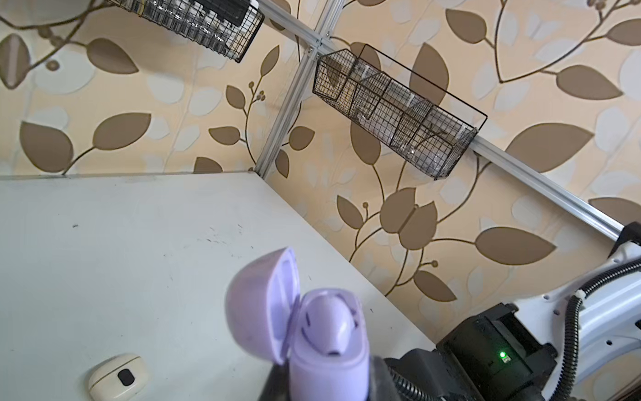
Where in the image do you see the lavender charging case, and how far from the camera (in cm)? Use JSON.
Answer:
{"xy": [330, 382], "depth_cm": 6.9}

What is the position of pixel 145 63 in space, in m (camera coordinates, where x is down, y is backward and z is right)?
(-0.241, -0.588, -0.330)

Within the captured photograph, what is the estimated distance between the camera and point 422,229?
778 millimetres

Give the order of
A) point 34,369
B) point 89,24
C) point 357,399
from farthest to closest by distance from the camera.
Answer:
point 89,24 > point 34,369 > point 357,399

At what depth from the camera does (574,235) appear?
0.612 metres

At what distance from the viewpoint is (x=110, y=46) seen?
1.746 feet

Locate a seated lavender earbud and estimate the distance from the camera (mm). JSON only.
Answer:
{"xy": [330, 325], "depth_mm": 75}

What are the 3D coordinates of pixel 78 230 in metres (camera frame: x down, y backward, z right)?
(0.045, -0.492, -0.380)

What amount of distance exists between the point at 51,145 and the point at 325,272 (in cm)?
57.4

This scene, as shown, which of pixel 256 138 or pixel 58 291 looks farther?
pixel 256 138

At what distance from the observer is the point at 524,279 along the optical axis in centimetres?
66.6

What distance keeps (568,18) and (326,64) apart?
520 mm

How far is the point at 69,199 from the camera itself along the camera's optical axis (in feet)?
1.746

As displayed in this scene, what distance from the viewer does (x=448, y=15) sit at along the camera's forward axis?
70.3 centimetres

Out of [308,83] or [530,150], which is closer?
[530,150]

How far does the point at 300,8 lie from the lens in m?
0.777

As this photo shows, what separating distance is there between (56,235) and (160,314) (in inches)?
7.66

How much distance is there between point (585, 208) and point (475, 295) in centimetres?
28.2

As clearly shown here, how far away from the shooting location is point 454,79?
70.6 centimetres
